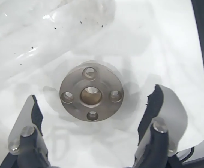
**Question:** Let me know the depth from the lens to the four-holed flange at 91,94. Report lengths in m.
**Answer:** Approx. 0.120 metres.

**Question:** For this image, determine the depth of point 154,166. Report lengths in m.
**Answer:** Approx. 0.060 metres.

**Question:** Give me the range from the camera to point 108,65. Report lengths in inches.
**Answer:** Approx. 4.9 inches.

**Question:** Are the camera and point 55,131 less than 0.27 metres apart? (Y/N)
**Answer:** Y.

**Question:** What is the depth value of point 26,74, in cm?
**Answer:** Approx. 12.9 centimetres.

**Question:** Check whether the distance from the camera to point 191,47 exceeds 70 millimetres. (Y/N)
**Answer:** Y.

